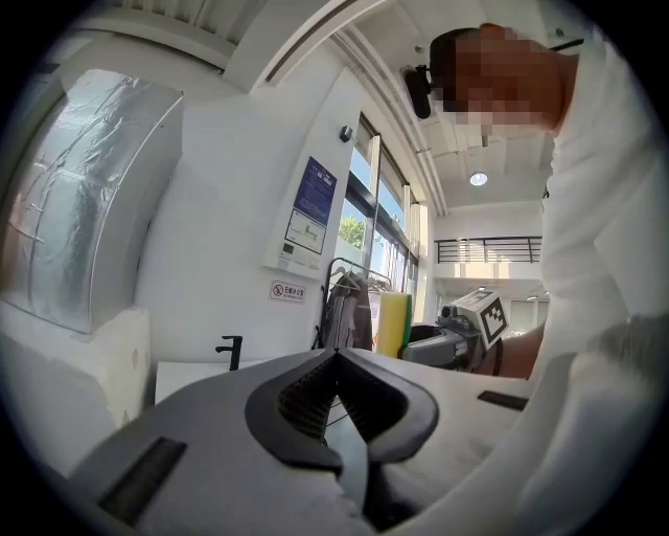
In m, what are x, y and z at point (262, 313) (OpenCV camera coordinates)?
(-0.418, 0.258, 0.856)

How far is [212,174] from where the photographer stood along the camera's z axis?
2.030 feet

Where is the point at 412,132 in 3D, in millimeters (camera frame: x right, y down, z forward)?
(1733, -3064, 2666)

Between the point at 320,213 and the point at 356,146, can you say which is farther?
the point at 356,146

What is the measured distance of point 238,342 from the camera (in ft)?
2.147

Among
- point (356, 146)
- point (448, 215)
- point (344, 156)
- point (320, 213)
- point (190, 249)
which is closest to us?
point (190, 249)

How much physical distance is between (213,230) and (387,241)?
2.697 m

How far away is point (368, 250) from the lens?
2.202 metres

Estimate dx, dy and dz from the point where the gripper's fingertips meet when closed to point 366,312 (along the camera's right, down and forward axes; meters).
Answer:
(0.224, 0.264, 1.015)

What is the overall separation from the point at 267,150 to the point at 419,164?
4.370 meters

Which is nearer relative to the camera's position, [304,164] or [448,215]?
[304,164]

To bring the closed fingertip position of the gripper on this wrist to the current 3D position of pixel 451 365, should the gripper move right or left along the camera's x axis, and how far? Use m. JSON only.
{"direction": "right", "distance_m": 0.150}

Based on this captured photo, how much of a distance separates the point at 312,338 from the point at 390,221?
2425mm

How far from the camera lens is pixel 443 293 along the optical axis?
492.3 cm

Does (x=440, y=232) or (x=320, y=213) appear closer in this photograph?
(x=320, y=213)

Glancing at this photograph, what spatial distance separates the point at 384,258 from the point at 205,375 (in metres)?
2.765

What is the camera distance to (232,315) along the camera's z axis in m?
0.729

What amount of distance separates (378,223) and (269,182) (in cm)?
198.0

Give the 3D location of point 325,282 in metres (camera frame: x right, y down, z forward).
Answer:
(-0.069, 0.096, 1.176)

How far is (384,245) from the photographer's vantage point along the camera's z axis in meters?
2.747

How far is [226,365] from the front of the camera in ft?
2.082

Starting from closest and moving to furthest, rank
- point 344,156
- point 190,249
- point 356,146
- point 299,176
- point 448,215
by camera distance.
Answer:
point 190,249 < point 299,176 < point 344,156 < point 356,146 < point 448,215

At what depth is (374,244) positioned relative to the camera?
2487mm

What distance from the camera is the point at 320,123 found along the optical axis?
1110 millimetres

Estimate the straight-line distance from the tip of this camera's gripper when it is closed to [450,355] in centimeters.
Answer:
16.9

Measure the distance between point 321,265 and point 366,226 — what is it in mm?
1438

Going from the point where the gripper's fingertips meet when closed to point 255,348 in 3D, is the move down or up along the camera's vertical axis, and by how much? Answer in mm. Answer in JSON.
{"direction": "down", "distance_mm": 403}
